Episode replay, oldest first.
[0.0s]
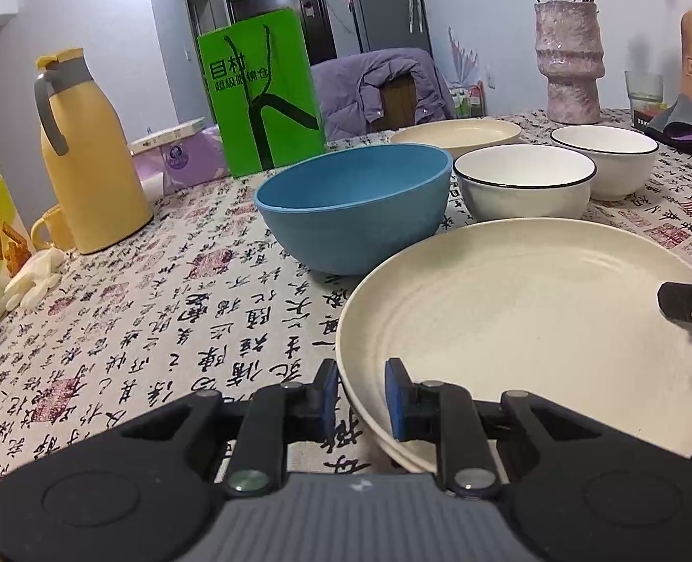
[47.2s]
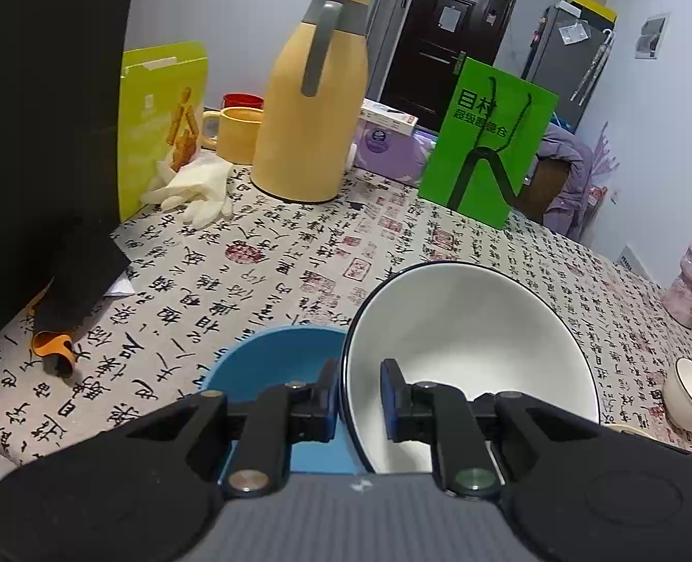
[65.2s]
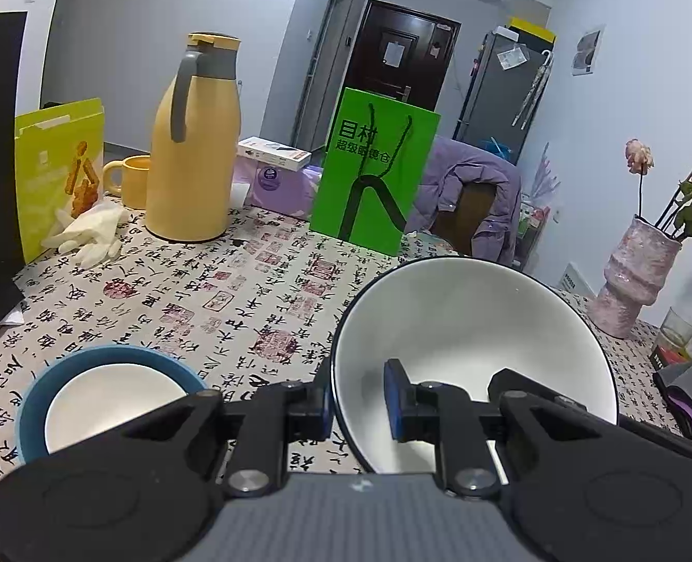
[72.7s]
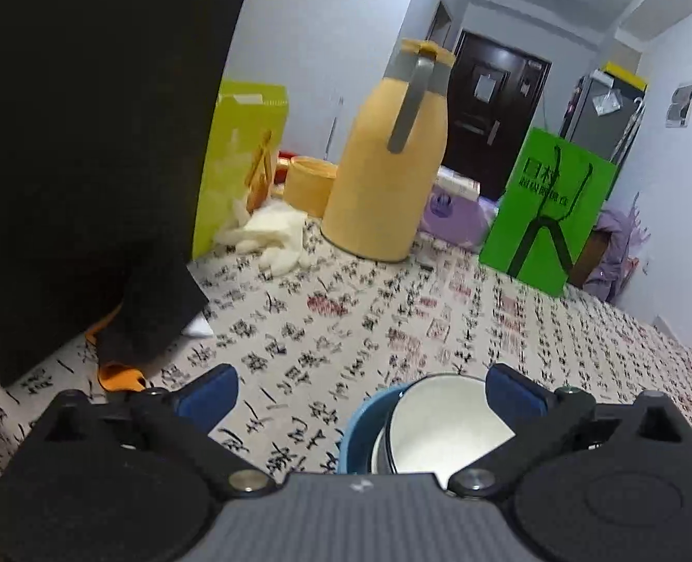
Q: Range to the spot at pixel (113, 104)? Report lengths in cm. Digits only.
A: 21.5
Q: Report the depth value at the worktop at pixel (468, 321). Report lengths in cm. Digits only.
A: 49.4
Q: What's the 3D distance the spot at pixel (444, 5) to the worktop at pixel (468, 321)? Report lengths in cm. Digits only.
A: 395.4
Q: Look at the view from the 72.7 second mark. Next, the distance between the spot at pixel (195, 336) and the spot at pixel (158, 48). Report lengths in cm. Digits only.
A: 24.2
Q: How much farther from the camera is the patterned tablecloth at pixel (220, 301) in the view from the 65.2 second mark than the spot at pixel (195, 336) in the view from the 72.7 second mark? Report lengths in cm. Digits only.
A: 15.5
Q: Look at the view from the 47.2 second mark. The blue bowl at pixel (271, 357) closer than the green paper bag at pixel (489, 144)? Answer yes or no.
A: Yes
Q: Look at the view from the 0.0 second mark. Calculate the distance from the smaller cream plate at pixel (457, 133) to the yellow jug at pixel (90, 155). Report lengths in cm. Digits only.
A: 58.7
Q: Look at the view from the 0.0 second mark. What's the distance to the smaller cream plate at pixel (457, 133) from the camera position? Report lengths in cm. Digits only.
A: 60.7
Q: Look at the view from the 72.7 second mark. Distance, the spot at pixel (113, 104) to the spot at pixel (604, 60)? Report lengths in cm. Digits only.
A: 441.9
